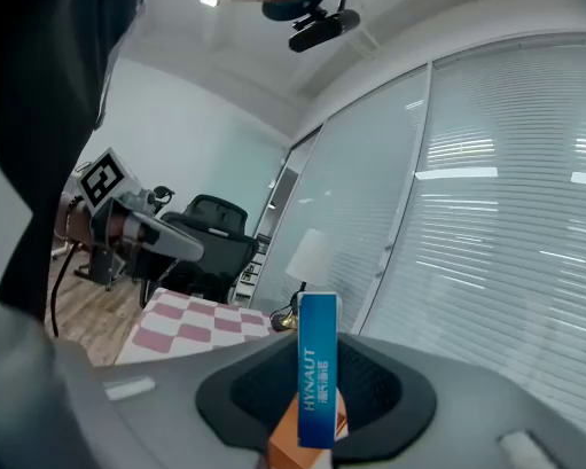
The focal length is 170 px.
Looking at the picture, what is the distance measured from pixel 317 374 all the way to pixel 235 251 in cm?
91.3

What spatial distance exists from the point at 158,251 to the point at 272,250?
1285 millimetres

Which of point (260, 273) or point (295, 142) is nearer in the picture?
point (260, 273)

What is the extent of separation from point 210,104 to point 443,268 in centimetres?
294.9

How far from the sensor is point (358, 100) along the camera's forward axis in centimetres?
117.2

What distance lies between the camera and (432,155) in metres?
0.48

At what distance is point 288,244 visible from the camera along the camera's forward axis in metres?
1.23

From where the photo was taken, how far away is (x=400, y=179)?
58.2 centimetres

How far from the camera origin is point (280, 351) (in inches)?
3.04

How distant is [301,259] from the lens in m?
0.56

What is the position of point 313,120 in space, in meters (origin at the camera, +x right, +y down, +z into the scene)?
(0.224, -1.438, 1.979)

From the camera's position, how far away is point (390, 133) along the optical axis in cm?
72.3

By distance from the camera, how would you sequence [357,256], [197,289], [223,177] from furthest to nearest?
1. [223,177]
2. [197,289]
3. [357,256]

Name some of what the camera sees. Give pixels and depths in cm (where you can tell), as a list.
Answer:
- carton [319,361]: 8.1 cm
- orange box [291,452]

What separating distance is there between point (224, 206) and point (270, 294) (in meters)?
0.70

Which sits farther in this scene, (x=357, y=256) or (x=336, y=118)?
(x=336, y=118)

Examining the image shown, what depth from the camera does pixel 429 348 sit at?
0.29 m

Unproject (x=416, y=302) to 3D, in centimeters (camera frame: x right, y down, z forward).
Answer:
(33.4, 18.3, 37.4)
